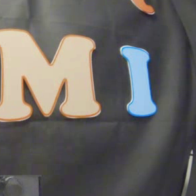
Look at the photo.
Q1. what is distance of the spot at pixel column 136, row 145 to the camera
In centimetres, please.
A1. 73.3 cm

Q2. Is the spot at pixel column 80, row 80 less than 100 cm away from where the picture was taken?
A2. Yes

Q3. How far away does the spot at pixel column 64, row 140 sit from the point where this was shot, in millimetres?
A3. 606 mm

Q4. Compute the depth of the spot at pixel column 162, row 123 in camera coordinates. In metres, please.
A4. 0.800 m

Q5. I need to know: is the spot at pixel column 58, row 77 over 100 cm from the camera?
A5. No

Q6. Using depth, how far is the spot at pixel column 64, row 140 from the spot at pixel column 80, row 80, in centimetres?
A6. 20.4 cm

